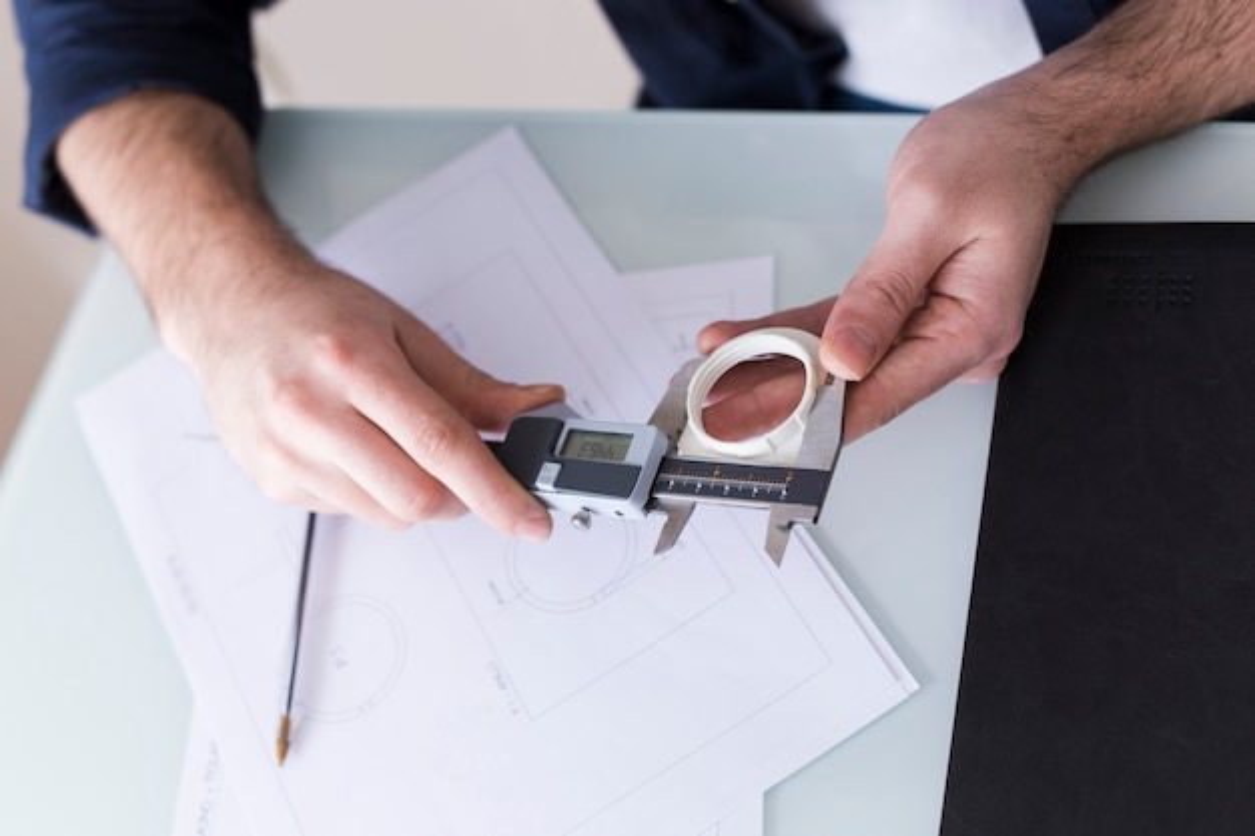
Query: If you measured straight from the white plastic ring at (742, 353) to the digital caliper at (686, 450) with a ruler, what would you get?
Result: 45 mm
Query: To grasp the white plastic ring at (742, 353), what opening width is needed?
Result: 58 mm
